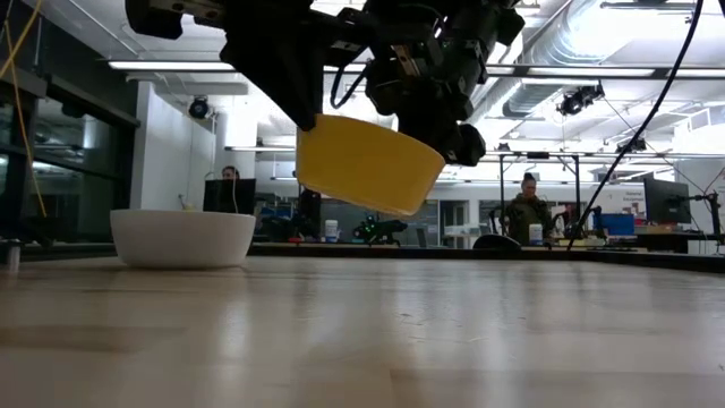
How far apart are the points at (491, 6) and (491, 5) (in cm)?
0.1
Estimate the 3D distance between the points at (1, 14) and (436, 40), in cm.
44.4
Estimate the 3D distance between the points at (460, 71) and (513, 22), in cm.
9.4
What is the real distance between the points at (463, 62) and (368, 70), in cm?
9.6
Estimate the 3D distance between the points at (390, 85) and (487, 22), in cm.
11.0
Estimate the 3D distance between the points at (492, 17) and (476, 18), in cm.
1.8
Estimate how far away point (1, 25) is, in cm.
38.1
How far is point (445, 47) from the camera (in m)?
0.351
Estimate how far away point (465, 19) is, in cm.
35.7
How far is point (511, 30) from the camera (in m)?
0.384
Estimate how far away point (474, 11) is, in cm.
36.0
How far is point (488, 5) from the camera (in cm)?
36.2
